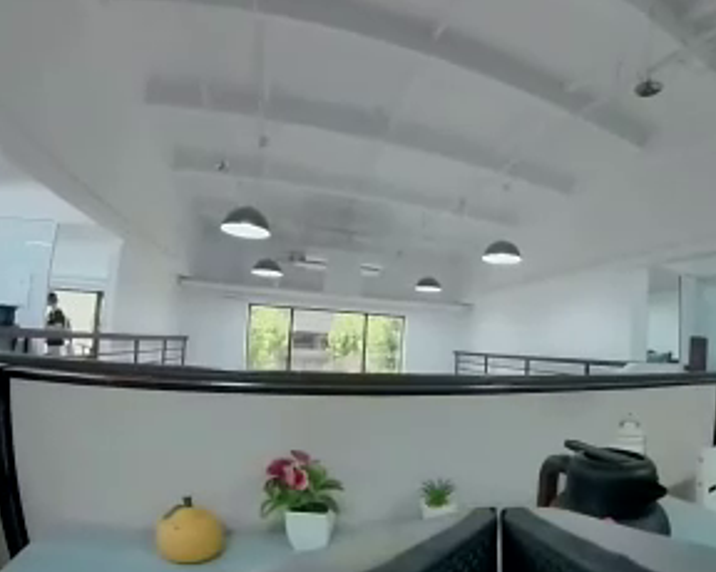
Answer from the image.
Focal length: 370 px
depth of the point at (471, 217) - 5.39 metres
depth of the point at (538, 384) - 0.71 metres
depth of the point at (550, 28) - 2.51 metres
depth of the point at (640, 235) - 3.49 metres
